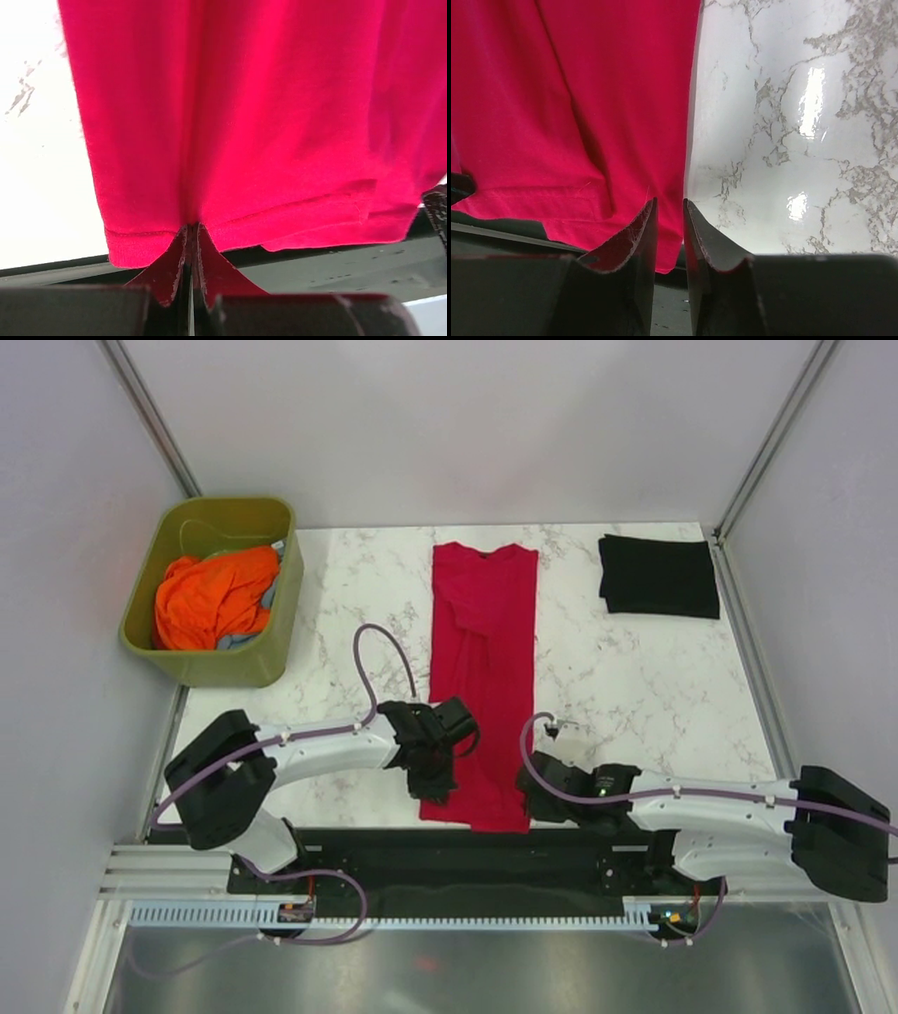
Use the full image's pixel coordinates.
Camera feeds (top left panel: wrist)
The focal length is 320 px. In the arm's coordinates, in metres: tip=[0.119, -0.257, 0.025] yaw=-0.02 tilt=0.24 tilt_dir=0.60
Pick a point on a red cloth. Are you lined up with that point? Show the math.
Red cloth: at (254, 120)
Spot straight below the gripper: (189, 223)
Error right in the picture ≈ 0.029 m
Error up in the picture ≈ 0.051 m
Picture right, in the arm's axes = (cos(yaw), sin(yaw)) = (cos(-0.02), sin(-0.02)) = (1.000, -0.020)
Picture up, in the arm's axes = (-sin(yaw), cos(yaw)) = (0.020, 1.000)
Move = error right × picture right + error up × picture up = 0.029 × (1.000, -0.020) + 0.051 × (0.020, 1.000) = (0.030, 0.050) m
New position = tip + move = (0.119, -0.257) + (0.030, 0.050) = (0.149, -0.207) m
Distance to move = √(0.030² + 0.050²) = 0.058 m
Lined up (within 0.02 m)? 0.058 ≥ 0.02, so no
